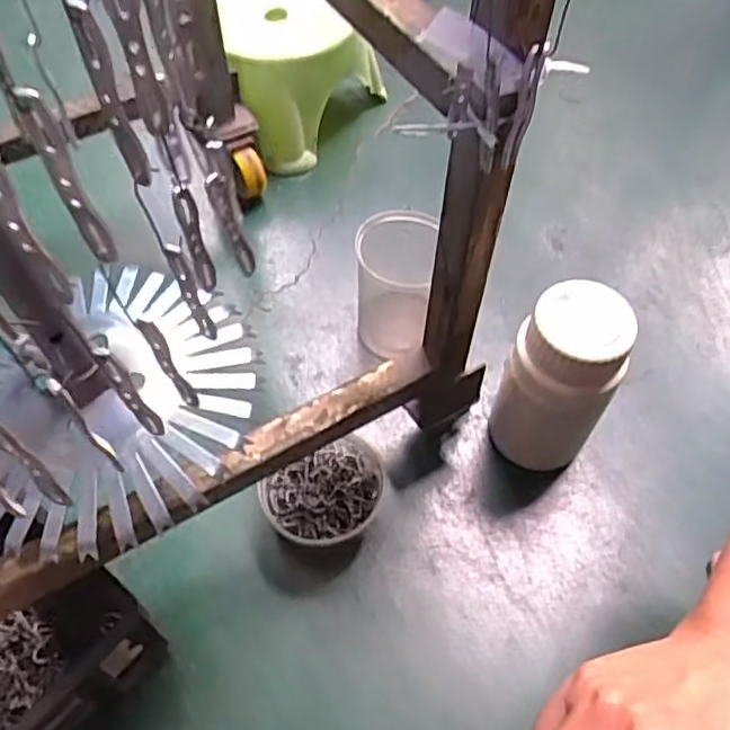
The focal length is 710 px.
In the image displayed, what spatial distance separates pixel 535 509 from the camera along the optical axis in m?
0.699

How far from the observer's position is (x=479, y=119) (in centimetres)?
37.5

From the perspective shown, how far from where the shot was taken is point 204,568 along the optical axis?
0.663m

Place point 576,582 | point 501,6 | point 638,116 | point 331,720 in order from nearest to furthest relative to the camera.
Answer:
point 501,6
point 331,720
point 576,582
point 638,116

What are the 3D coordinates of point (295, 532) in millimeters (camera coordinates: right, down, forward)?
(-63, 151, 637)

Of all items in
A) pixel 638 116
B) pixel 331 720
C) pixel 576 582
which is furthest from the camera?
pixel 638 116

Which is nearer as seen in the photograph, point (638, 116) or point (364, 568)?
point (364, 568)

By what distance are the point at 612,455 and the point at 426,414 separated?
0.705 feet

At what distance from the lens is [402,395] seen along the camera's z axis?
0.588 meters

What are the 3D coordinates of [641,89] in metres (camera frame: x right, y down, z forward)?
(0.430, -0.428, 1.097)

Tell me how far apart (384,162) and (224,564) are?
542 mm

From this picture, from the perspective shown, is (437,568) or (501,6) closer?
(501,6)

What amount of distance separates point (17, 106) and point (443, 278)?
28.9 centimetres

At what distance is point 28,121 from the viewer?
38.5 cm

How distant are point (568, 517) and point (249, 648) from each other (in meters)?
0.326

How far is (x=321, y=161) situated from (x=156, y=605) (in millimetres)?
605

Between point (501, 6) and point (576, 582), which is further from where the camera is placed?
point (576, 582)

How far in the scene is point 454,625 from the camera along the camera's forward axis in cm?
64.0

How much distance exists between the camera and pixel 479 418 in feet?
2.480

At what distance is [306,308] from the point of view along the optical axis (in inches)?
32.65

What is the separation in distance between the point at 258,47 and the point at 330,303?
0.421 meters

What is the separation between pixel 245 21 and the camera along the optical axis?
0.927 m

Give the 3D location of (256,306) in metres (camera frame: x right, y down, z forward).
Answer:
(-0.127, -0.068, 0.825)
